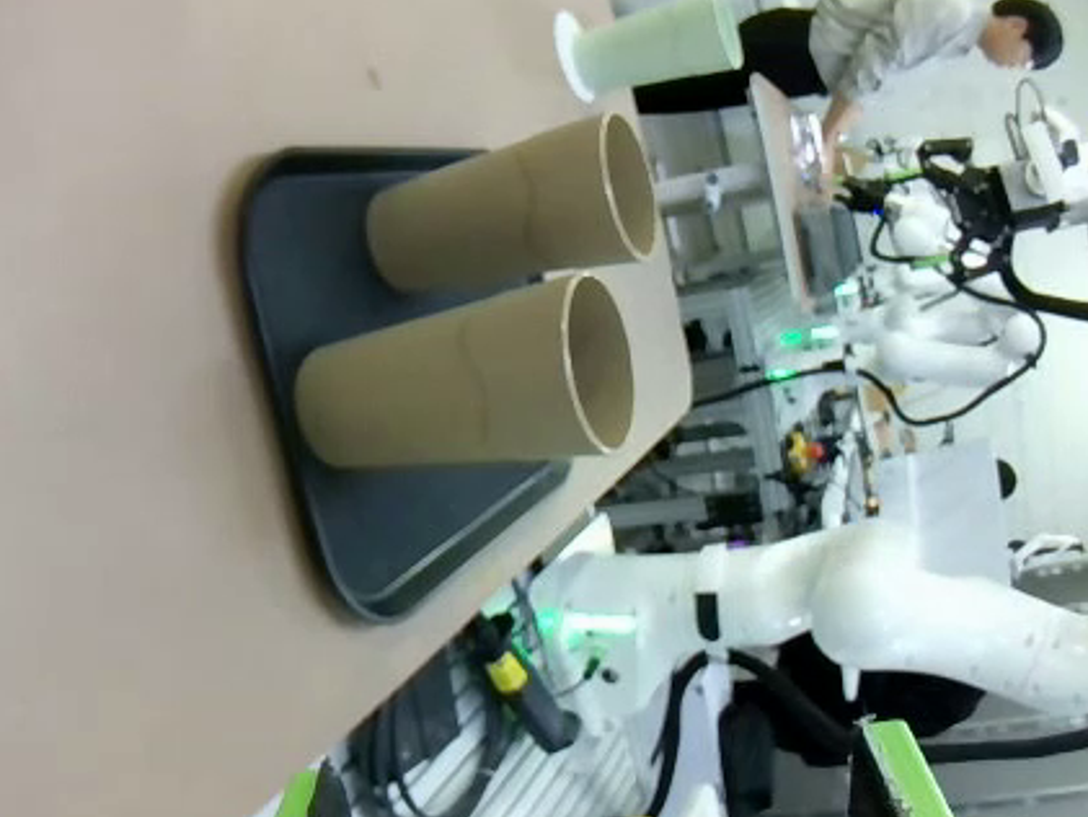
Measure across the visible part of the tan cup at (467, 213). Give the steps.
Physical size ~ 16.7 cm
Endpoints: (369, 231), (649, 182)
Apparent size = sqrt((649 - 369)**2 + (231 - 182)**2) = 284 px
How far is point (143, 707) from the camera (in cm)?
35.5
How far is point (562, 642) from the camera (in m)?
1.008
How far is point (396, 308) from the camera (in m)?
0.569
